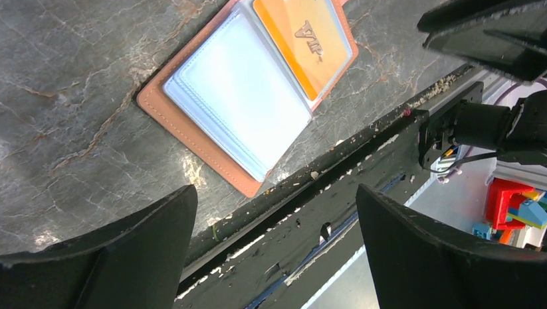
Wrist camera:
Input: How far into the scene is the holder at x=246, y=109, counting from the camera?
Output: 18.7 centimetres.
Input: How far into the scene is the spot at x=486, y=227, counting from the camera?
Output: 69.1 centimetres.
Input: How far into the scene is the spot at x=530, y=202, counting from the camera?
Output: 64.9 centimetres.
